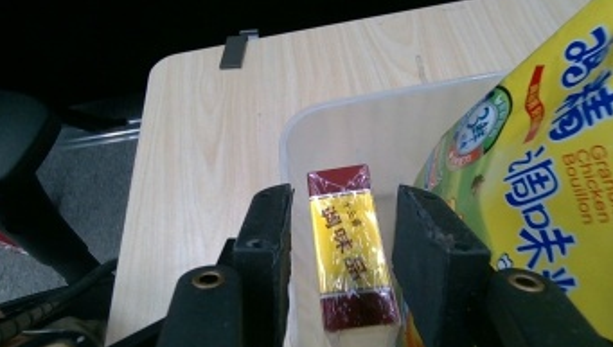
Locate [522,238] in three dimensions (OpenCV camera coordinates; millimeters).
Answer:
(71, 21, 127)

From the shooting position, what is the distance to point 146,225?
11.56 inches

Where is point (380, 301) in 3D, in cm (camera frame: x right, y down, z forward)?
(2.2, 3.9, 11.7)

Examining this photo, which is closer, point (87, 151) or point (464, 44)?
point (464, 44)

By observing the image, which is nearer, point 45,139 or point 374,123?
point 374,123

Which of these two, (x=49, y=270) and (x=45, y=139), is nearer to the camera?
(x=45, y=139)

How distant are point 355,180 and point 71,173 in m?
1.283

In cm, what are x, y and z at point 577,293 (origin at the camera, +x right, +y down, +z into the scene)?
(7.7, 3.4, 10.9)

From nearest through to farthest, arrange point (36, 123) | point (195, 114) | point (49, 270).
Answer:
point (36, 123) → point (195, 114) → point (49, 270)

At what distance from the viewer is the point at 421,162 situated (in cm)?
25.7

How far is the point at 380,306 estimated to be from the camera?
0.382ft

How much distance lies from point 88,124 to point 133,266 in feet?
3.655

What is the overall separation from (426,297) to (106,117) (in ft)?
4.403

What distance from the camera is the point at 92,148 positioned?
4.055 ft

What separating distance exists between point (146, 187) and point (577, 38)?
0.951 feet

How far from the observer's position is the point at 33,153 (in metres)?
0.286

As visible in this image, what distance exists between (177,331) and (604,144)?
4.63 inches

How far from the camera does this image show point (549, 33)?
34.3cm

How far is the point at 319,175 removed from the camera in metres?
0.146

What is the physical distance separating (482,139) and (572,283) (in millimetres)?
75

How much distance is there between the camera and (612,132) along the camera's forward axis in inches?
4.16

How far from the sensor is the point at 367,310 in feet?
0.387

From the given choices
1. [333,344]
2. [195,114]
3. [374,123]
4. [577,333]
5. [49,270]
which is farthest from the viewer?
[49,270]
